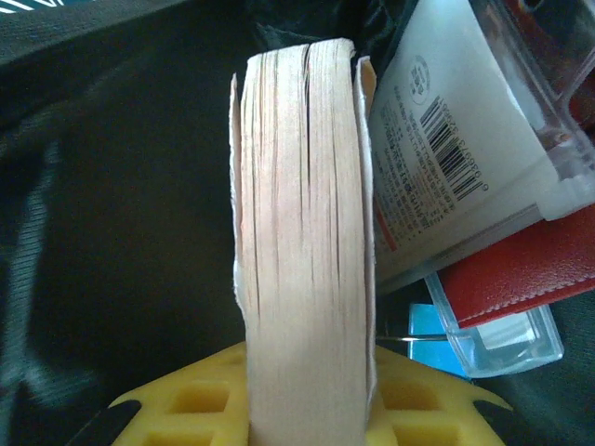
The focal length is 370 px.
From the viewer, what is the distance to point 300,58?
0.063m

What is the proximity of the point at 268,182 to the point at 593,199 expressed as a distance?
66mm

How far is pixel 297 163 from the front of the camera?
0.060 m

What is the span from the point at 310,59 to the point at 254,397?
0.056 metres

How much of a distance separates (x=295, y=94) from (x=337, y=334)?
4.0cm

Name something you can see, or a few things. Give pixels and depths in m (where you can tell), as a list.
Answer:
- white pack [446, 139]
- book [302, 233]: 0.059 m

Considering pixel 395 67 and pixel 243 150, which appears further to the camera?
pixel 395 67

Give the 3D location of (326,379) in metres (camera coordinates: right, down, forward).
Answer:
(0.004, 0.023, 0.055)

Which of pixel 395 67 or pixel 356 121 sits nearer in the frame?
pixel 356 121

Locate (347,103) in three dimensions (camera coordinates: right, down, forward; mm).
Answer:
(8, -20, 60)

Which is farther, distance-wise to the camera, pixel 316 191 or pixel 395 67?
pixel 395 67

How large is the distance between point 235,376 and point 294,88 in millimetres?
54

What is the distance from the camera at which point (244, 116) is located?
0.062 meters

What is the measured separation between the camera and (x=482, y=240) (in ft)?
0.334

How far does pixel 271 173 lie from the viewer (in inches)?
2.39

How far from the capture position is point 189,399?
64mm

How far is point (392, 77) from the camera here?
0.423 feet

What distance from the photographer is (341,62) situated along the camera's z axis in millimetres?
62
